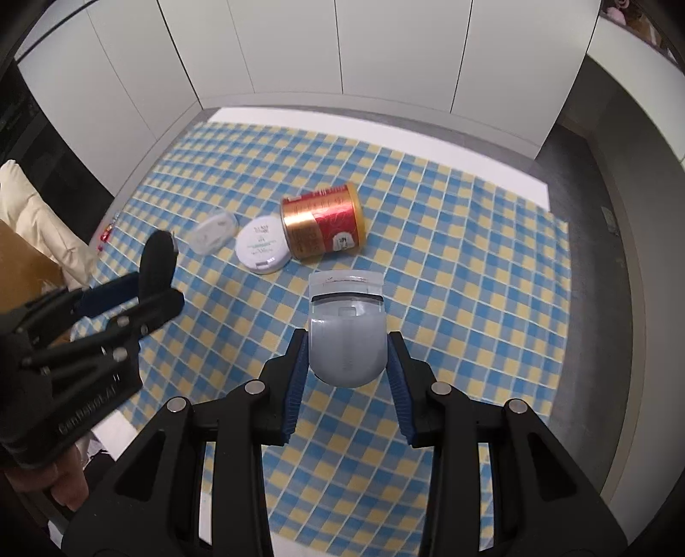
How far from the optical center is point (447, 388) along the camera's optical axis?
0.071 m

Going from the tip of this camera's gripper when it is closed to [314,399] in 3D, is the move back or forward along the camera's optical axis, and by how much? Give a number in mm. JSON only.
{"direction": "forward", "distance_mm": 58}

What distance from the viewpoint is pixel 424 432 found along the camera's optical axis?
0.197 ft

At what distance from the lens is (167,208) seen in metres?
0.279

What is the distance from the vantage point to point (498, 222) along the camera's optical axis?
240 mm

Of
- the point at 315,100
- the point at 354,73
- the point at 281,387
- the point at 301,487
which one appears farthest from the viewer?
the point at 315,100

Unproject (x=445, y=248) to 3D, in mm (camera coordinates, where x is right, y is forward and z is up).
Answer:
(94, 232, 19)

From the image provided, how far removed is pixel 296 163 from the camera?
28.8 centimetres

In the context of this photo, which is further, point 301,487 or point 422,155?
point 422,155

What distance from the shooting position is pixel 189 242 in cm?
25.3

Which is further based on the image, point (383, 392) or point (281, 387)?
point (383, 392)

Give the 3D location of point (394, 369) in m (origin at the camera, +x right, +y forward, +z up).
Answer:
(0.019, 0.095, -0.038)

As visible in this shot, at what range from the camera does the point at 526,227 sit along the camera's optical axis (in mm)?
236

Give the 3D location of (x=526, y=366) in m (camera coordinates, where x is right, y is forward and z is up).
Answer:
(0.161, 0.181, -0.086)

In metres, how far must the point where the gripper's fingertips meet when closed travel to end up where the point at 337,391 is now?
0.084

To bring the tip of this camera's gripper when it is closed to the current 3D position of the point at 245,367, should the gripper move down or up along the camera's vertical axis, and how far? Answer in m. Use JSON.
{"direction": "down", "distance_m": 0.046}

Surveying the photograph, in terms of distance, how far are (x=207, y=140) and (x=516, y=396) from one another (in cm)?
49.6

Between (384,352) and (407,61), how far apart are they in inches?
40.71

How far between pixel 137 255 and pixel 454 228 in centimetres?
36.6

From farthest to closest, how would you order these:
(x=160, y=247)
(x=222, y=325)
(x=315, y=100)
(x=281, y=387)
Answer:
(x=315, y=100) > (x=222, y=325) > (x=160, y=247) > (x=281, y=387)

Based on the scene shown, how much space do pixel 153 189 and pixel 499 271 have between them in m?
0.449

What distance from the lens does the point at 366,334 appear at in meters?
0.110

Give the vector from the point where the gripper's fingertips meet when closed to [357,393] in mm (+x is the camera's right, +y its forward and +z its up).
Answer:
(9, 58, -59)

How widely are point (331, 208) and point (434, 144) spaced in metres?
0.190

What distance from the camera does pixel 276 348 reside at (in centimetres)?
20.5

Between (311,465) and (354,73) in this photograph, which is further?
(354,73)

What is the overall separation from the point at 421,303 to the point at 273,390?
0.537 ft
